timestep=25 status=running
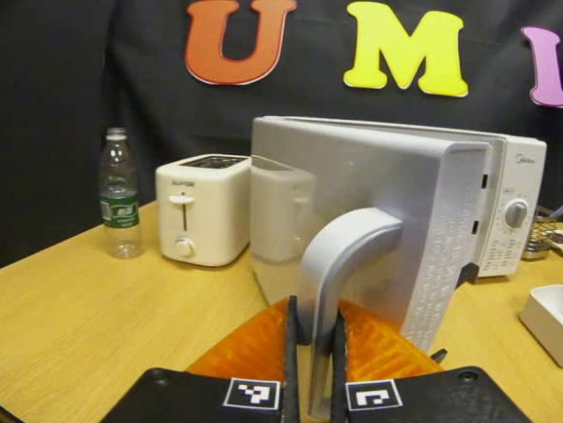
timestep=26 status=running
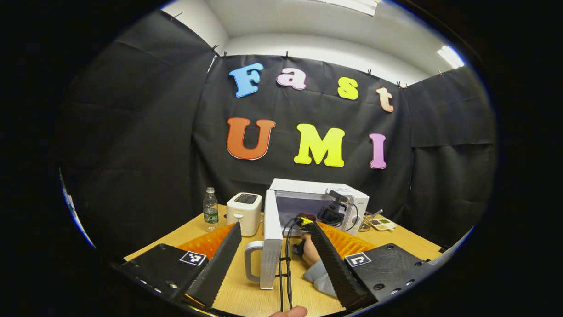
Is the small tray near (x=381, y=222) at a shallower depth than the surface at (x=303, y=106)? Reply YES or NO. YES.
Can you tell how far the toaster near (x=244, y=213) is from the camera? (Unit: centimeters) 49.2 centimeters.
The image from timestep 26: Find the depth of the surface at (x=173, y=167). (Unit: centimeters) 68.2 centimeters.
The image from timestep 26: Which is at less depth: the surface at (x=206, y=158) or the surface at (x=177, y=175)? The surface at (x=177, y=175).
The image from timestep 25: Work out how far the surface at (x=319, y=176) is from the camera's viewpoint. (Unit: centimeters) 17.4 centimeters.
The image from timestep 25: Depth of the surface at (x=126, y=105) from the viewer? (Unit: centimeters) 74.0 centimeters.
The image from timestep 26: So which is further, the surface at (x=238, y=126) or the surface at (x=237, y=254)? The surface at (x=238, y=126).
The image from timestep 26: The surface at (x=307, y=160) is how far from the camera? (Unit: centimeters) 91.4 centimeters.
